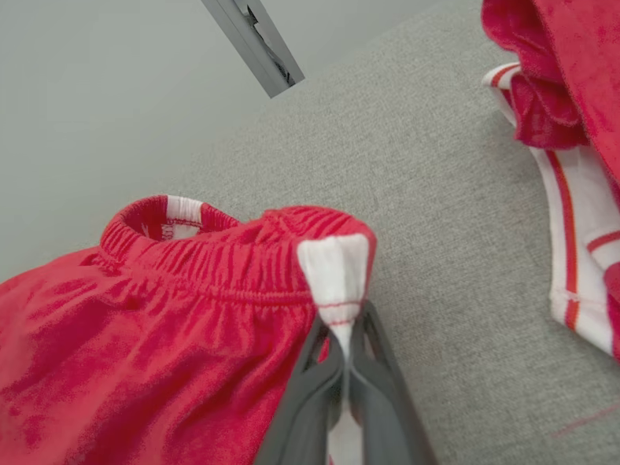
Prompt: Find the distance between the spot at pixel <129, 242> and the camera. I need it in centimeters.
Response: Depth: 16.8 centimeters.

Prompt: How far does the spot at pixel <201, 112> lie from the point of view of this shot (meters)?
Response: Estimated at 0.678 meters.

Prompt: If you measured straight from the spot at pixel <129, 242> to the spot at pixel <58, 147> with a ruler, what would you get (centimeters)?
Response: They're about 65.7 centimeters apart.

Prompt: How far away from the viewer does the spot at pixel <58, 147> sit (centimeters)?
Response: About 70.5 centimeters.

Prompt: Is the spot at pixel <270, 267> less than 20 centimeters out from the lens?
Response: Yep.

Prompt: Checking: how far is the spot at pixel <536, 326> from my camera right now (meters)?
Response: 0.117 meters.

